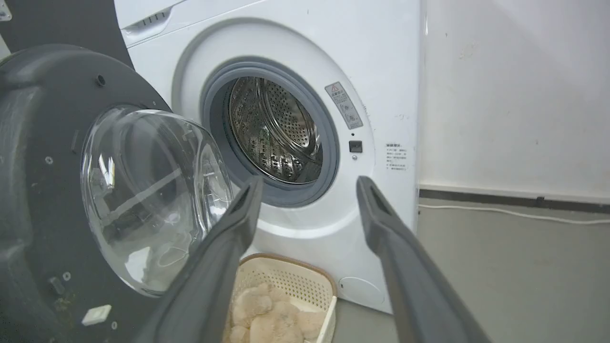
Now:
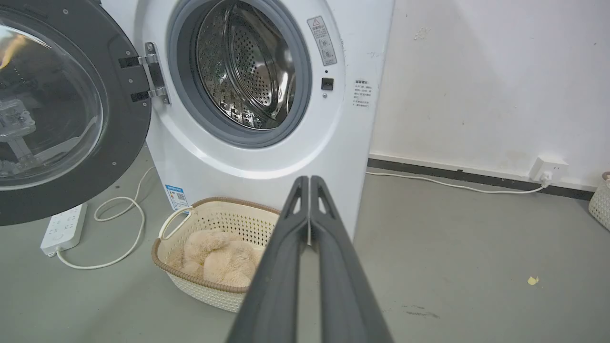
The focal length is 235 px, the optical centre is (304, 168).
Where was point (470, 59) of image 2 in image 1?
[535, 69]
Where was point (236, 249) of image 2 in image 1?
[280, 315]
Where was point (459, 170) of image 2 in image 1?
[540, 198]
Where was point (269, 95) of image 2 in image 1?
[306, 136]
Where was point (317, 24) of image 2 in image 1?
[336, 90]
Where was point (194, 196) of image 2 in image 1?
hidden
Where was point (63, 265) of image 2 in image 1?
hidden
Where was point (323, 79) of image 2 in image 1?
[350, 142]
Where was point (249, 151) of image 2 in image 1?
[286, 210]
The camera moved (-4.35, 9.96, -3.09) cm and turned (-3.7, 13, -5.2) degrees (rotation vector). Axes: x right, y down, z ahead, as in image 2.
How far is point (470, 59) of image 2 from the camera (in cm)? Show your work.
In image 1: (535, 69)
Lens distortion: too large to triangulate
Estimated depth ~ 77.8 cm
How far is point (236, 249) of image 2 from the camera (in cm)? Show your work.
In image 1: (280, 315)
Lens distortion: small
Corrected for the turn = (280, 315) rotated by (3.7, -13, 5.2) degrees = (213, 297)
Parallax in y = 297 - 249 = 48 px
Pixels from centre = 297 - 168 = 129 px
Depth = (focal length * move down - pixels from centre * move ahead) / parallax = (235 * 9.96 - 129 * (-3.09)) / 48 = (2340.6 - (-398.61)) / 48 = 2739.21 / 48 = 57.1 cm
